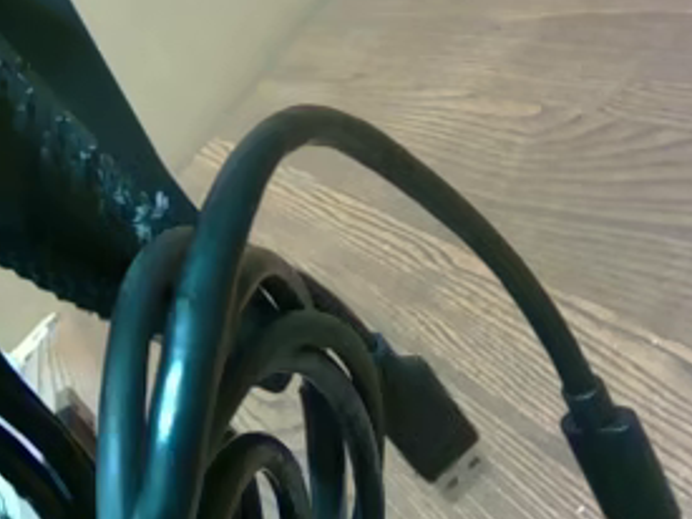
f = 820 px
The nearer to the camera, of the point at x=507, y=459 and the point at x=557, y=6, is the point at x=507, y=459.
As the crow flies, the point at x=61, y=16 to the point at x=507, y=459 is 15.3 inches.
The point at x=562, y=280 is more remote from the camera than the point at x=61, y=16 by 15.6 inches.
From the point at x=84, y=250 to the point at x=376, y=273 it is 19.5 inches.
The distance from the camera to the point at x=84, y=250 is 5.4 inches.
